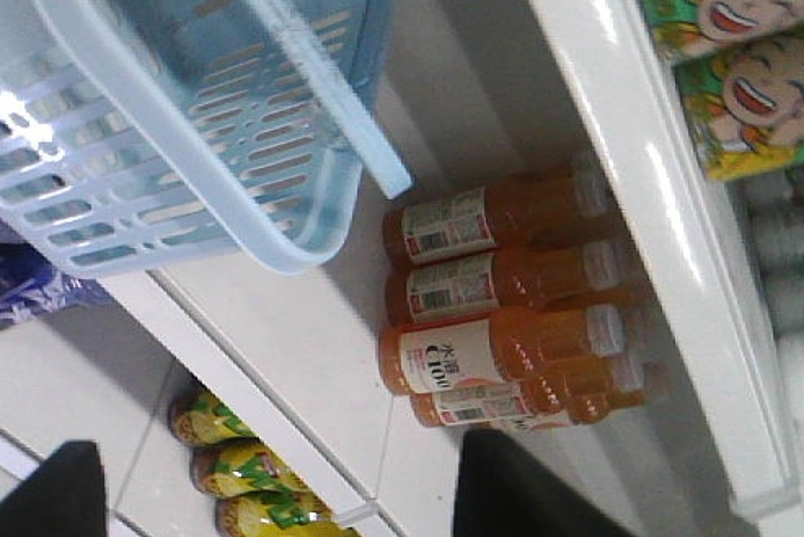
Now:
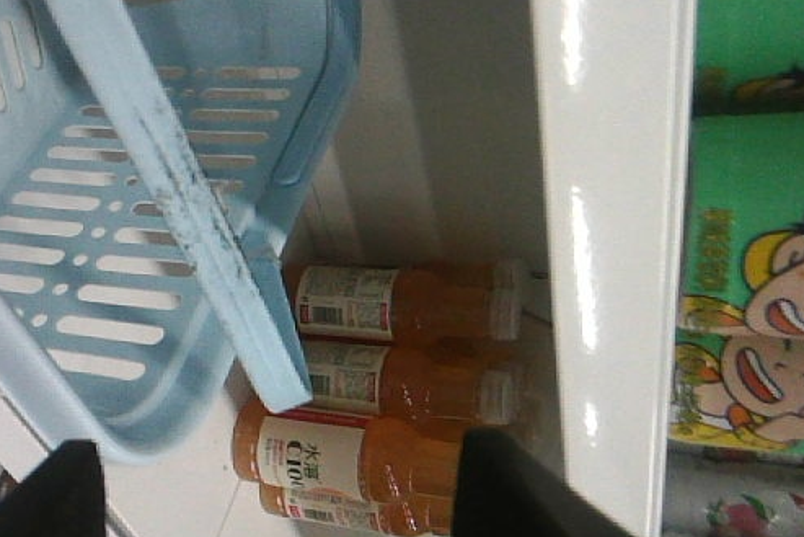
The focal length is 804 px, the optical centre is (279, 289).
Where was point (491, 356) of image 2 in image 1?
[588, 236]
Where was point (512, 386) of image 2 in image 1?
[612, 252]
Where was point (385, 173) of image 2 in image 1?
[452, 108]
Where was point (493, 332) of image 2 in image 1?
[583, 212]
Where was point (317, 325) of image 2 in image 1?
[426, 253]
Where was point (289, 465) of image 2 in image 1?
[431, 368]
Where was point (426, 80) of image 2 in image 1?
[463, 14]
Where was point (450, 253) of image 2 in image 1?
[530, 164]
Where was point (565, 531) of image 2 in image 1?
on the gripper
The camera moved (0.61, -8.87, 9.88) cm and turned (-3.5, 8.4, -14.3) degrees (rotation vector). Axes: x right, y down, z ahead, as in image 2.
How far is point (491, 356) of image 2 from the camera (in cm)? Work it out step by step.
Same point in image 1: (588, 236)
Lens distortion: small
With the camera's turn undone = (588, 236) rotated by (3.5, -8.4, 14.3) degrees = (470, 251)
Disparity in y = 251 - 356 = -105 px
Pixels from centre = 251 - 289 = -38 px
Depth = (focal length * move down - pixels from centre * move ahead) / disparity = (804 * (-8.87) - (-38) * 9.88) / (-105) = (-7131.48 - (-375.44)) / (-105) = -6756.04 / (-105) = 64.3 cm
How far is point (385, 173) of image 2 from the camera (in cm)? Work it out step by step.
Same point in image 1: (452, 108)
Lens distortion: small
With the camera's turn undone = (452, 108) rotated by (3.5, -8.4, 14.3) degrees = (379, 95)
Disparity in y = 95 - 173 = -78 px
Pixels from centre = 95 - 289 = -194 px
Depth = (focal length * move down - pixels from centre * move ahead) / disparity = (804 * (-8.87) - (-194) * 9.88) / (-78) = (-7131.48 - (-1916.72)) / (-78) = -5214.76 / (-78) = 66.9 cm
